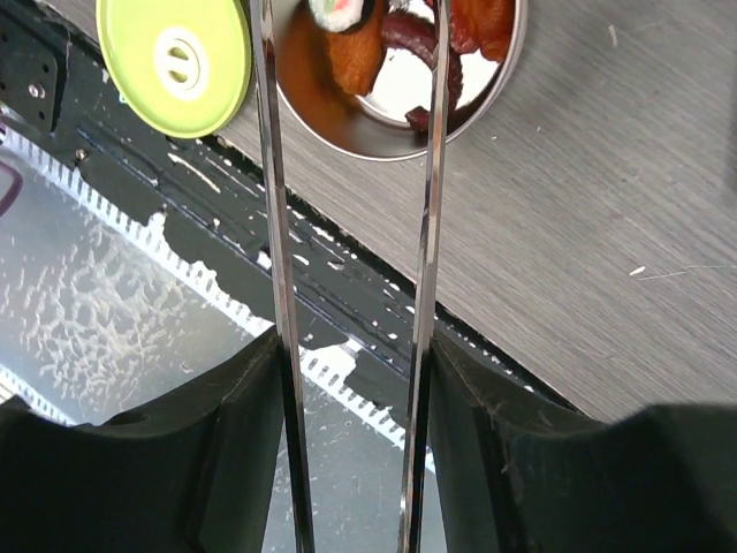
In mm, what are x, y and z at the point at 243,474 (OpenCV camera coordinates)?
(-24, 38, 90)

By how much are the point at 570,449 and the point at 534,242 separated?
0.791 feet

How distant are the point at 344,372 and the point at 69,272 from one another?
0.299 metres

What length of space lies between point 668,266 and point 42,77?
45.0 centimetres

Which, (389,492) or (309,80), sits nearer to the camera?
(309,80)

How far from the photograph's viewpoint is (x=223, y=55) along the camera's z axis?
0.909 ft

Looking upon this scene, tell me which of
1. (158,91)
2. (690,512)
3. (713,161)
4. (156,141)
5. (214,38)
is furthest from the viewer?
(156,141)

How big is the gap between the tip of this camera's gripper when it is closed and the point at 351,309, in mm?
192

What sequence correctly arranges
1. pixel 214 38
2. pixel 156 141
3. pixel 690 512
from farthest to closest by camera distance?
pixel 156 141, pixel 214 38, pixel 690 512

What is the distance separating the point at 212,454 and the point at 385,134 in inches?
8.20

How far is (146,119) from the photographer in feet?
1.024

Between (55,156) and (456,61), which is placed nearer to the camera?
(456,61)

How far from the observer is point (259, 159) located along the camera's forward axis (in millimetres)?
314

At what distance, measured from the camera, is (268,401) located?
0.112 meters

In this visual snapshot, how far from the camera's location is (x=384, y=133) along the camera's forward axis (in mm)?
248

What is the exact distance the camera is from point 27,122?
0.375m

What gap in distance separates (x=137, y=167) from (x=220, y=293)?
4.66 inches

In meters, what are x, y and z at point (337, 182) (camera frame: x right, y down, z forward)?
(-0.016, -0.065, 0.299)

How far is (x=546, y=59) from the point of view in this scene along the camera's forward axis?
226 millimetres

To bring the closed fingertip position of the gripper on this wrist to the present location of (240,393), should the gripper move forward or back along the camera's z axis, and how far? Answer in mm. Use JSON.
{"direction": "back", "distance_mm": 60}

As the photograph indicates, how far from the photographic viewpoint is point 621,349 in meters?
0.278

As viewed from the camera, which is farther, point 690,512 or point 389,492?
point 389,492

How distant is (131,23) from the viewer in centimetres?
28.9

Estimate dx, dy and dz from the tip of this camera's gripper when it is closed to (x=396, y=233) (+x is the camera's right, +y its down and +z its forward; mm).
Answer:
(25, -50, 151)

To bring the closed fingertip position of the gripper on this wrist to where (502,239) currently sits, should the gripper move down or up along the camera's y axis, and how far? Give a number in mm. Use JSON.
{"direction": "up", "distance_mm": 44}

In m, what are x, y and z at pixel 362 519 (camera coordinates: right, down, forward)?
(0.000, 0.235, 0.446)

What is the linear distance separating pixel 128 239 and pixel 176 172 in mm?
93
